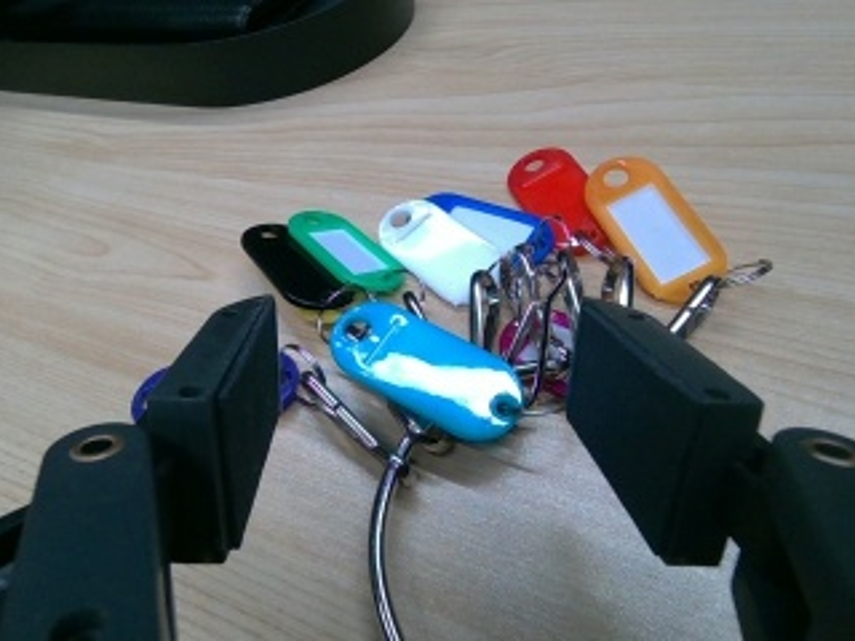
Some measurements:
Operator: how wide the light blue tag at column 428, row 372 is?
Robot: 0.8 in.
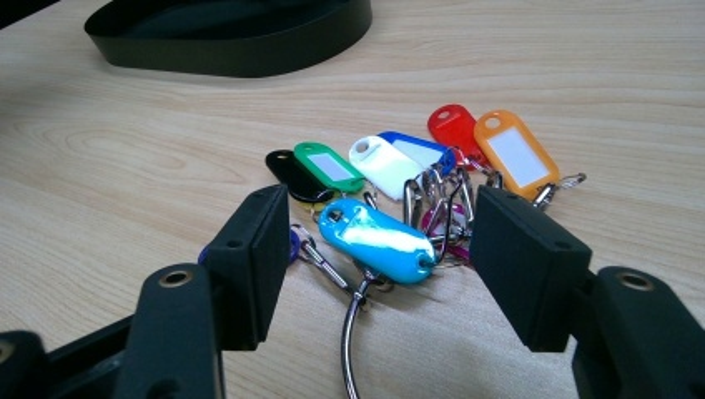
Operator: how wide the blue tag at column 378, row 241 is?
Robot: 0.8 in.
